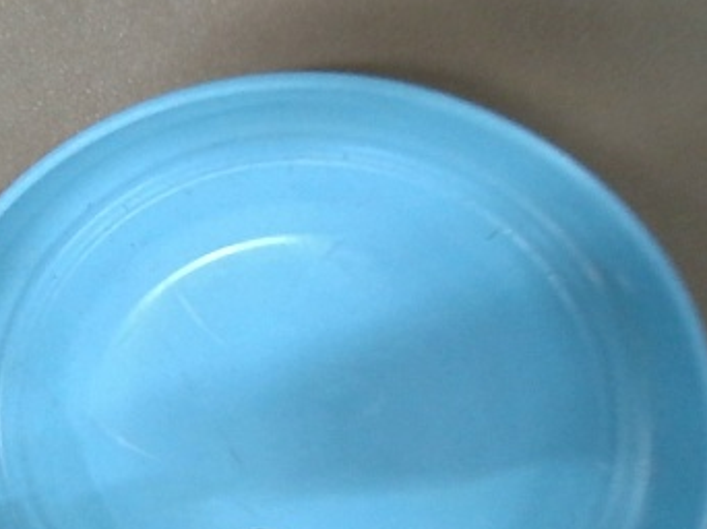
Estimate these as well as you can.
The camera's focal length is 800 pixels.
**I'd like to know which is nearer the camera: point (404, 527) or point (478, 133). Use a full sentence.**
Of point (404, 527) and point (478, 133), the camera is closer to point (478, 133).

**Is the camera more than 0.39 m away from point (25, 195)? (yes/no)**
no

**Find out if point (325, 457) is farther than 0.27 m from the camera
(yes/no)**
no

